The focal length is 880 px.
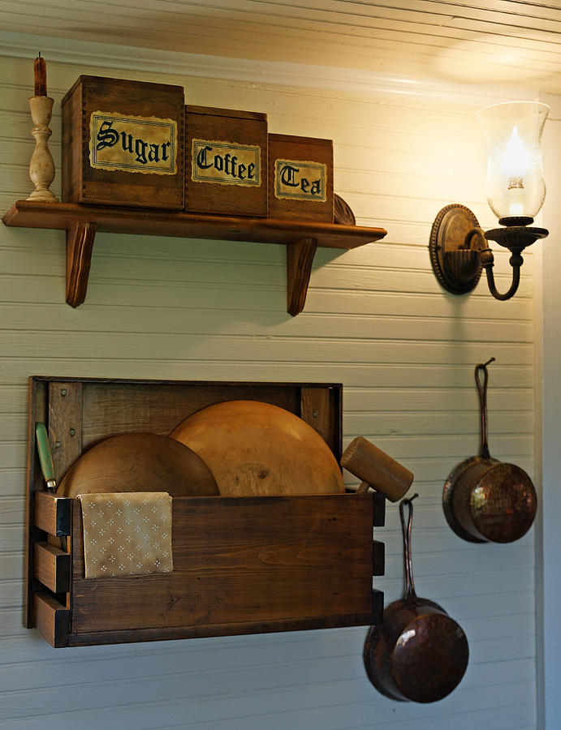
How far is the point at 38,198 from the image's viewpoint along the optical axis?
71.6 inches

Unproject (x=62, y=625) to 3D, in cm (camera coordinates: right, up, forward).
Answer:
(-40, -48, 163)

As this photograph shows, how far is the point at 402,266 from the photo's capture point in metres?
2.26

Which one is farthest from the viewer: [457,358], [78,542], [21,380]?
[457,358]

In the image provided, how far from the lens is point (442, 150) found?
7.59 ft

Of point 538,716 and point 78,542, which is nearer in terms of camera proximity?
point 78,542

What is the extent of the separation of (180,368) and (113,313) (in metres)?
0.20

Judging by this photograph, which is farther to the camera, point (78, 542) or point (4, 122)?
point (4, 122)

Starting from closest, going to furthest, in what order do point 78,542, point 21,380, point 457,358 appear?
point 78,542
point 21,380
point 457,358

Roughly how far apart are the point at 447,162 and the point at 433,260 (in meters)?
0.27

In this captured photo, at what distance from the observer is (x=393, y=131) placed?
227 cm

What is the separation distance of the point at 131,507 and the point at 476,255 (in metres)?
1.15

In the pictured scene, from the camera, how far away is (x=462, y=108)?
2.33 metres

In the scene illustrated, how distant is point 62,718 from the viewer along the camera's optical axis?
193cm

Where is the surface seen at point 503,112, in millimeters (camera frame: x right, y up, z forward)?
(520, 589, 2053)

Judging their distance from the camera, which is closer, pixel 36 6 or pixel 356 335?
pixel 36 6

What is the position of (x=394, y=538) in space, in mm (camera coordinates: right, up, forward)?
(287, -436, 2209)

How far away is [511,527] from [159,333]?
1.01 meters

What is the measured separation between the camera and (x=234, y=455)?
193 cm

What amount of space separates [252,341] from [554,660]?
1.17 m

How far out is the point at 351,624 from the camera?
182cm

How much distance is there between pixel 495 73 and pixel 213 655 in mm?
1585

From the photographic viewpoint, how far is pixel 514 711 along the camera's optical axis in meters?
2.31
